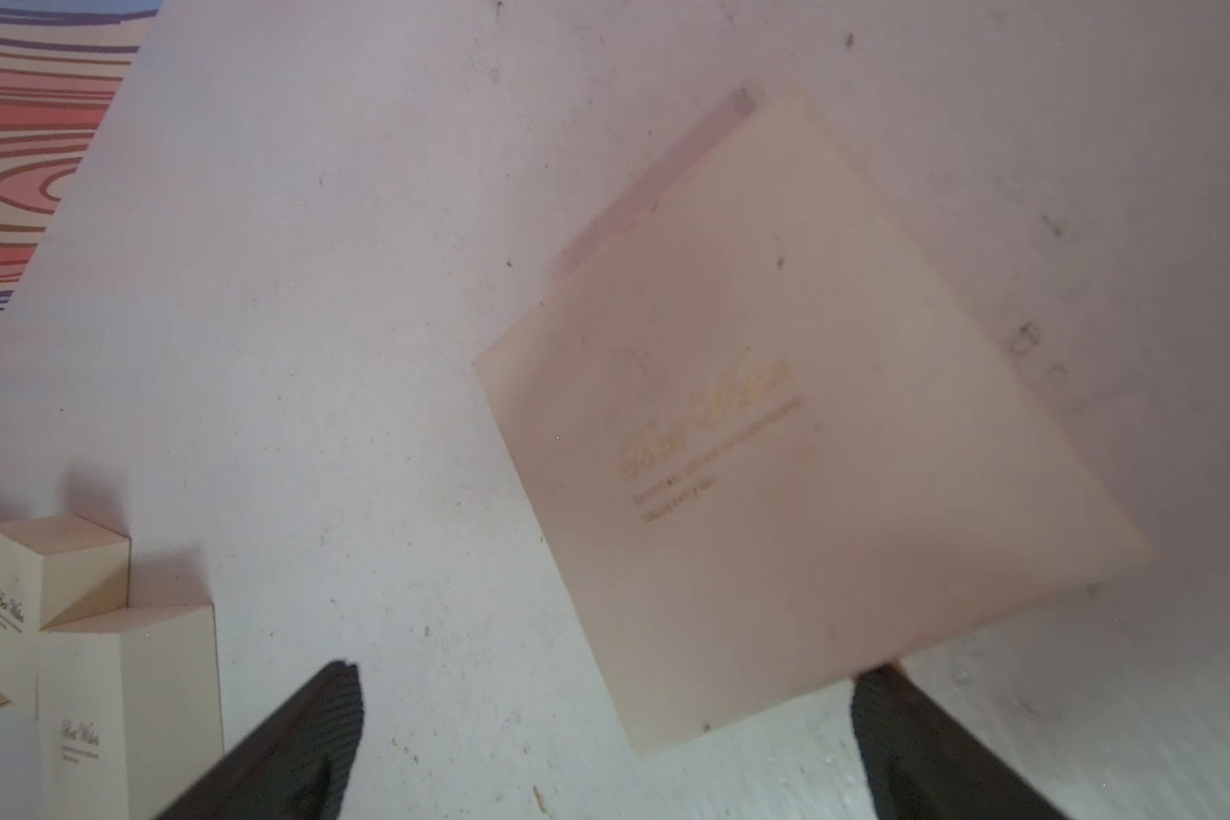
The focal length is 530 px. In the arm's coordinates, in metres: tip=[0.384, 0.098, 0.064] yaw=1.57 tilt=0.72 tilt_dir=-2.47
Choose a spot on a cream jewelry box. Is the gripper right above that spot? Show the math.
Cream jewelry box: pixel (799, 425)
Going straight down, the gripper lands at: (703, 609)
Offset right in the image ~ 0.031 m
Offset up in the image ~ 0.045 m
Image right, in the arm's axes = (cos(yaw), sin(yaw)) = (cos(1.57), sin(1.57)) = (0.001, 1.000)
Image up, in the arm's axes = (-sin(yaw), cos(yaw)) = (-1.000, 0.001)
Move = offset right * image right + offset up * image up = 0.031 * (0.001, 1.000) + 0.045 * (-1.000, 0.001) = (-0.045, 0.031) m
Goal = tip + move = (0.384, 0.098) + (-0.045, 0.031) = (0.339, 0.129) m
Length of the move = sqrt((-0.045)**2 + 0.031**2) = 0.055 m
Lined up (within 0.02 m)? 0.055 >= 0.02, so no
